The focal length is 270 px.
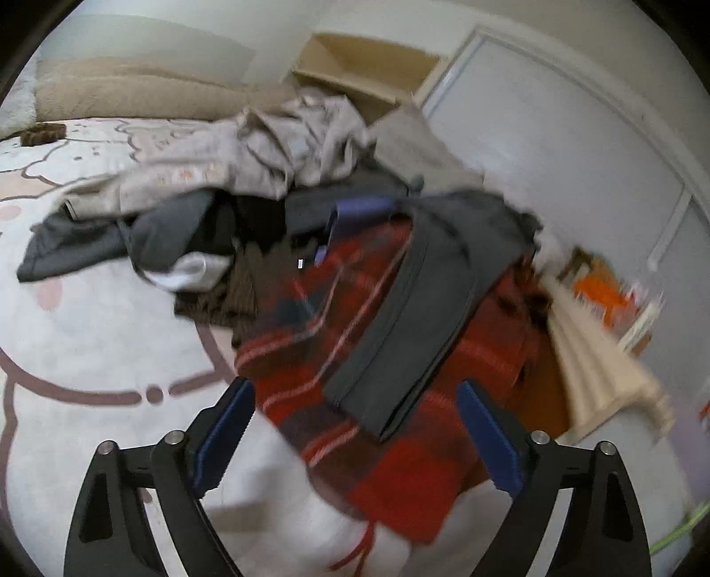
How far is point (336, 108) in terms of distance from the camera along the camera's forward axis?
1.139 ft

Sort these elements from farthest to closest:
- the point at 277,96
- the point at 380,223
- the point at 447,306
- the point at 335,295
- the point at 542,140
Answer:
the point at 277,96 > the point at 542,140 > the point at 380,223 > the point at 335,295 > the point at 447,306

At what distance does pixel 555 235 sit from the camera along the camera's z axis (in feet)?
2.06

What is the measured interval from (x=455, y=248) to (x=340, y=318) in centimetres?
11.0

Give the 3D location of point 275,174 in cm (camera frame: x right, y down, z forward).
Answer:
(-10.4, -16.3, 30.5)

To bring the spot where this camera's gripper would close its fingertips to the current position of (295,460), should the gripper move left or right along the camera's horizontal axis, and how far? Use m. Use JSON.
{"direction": "left", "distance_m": 0.038}

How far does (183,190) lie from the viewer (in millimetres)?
216

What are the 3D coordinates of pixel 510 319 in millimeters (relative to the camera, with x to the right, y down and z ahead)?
(112, 11, 181)

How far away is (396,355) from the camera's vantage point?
0.591ft

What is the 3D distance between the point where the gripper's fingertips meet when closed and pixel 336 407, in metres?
0.06

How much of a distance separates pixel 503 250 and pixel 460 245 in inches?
2.31

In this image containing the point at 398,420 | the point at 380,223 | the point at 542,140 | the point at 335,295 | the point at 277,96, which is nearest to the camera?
the point at 398,420

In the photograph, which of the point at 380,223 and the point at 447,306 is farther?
the point at 380,223

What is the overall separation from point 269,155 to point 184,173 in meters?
0.12

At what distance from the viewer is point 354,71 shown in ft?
3.69

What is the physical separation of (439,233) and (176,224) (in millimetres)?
232

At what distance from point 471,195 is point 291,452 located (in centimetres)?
38.8

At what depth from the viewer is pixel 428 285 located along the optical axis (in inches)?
7.74

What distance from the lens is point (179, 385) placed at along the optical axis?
0.473ft

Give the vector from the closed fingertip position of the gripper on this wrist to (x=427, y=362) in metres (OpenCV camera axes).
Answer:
(0.044, 0.001, 0.044)

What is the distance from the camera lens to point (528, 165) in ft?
2.07

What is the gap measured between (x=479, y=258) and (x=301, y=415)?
182 mm

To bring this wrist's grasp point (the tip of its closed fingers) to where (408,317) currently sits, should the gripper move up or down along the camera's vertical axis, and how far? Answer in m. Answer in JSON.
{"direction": "up", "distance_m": 0.028}

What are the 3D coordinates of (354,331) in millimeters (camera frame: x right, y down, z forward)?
(-3, 19, 196)

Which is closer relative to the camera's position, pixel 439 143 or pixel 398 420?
pixel 398 420

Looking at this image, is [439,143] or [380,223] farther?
[439,143]

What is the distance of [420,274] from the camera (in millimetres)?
200
